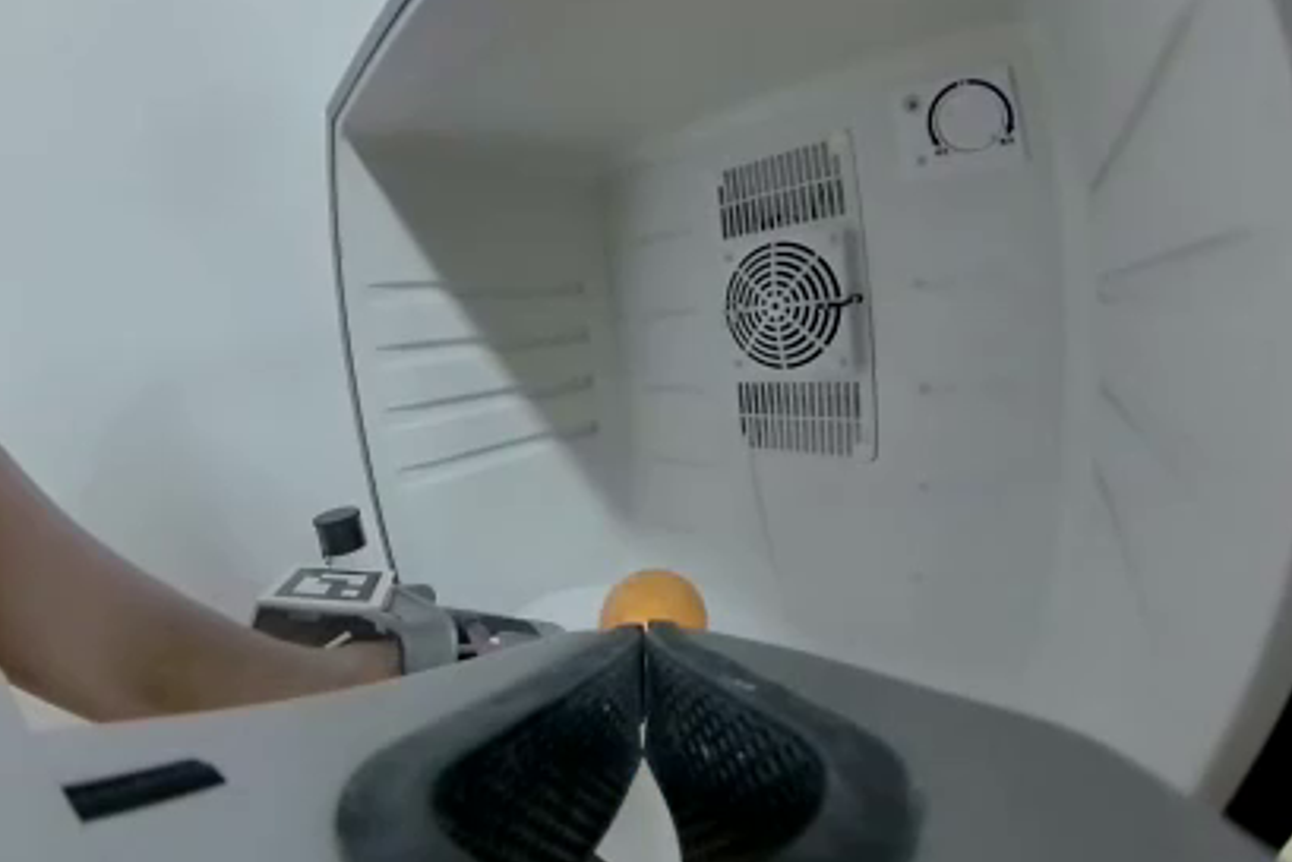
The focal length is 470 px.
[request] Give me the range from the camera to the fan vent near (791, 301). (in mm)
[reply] 282mm
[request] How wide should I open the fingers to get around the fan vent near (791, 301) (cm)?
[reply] 7.8cm
